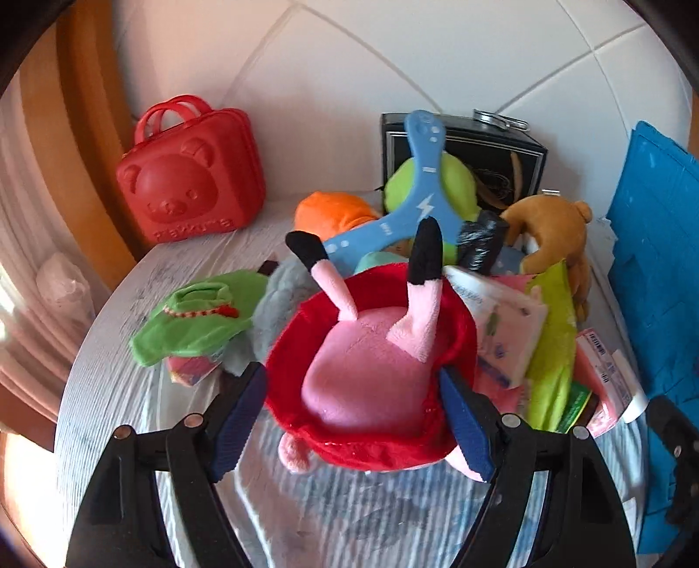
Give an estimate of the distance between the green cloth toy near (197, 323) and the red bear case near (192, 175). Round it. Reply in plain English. Around 0.28 m, point to point.
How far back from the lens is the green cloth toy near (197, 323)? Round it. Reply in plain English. It's 0.26 m away.
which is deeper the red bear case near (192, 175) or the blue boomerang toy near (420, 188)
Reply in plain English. The red bear case is the farther one.
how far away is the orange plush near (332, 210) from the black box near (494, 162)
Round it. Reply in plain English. About 0.27 m, straight-line.
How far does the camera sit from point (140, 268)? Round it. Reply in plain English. Somewhere near 0.47 m.
